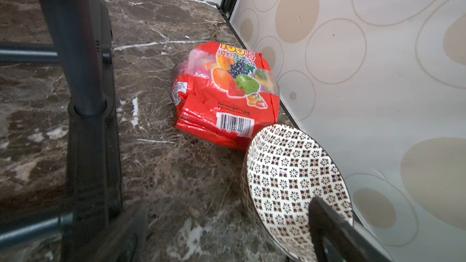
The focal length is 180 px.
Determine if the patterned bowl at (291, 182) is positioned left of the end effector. no
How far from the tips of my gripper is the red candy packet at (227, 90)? 152 mm
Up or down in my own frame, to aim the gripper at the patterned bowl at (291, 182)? down
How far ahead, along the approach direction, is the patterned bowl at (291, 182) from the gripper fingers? 93 mm
